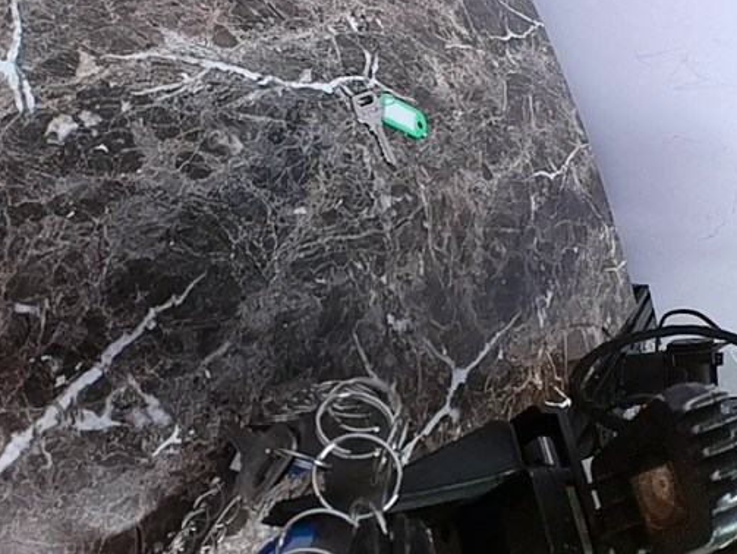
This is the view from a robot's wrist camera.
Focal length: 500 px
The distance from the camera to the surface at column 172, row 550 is 195 mm.
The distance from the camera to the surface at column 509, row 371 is 391 mm.
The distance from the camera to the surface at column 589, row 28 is 621 mm.
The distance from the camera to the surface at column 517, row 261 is 427 mm.
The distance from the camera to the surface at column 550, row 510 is 137 mm.
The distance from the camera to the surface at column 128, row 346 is 203 mm.
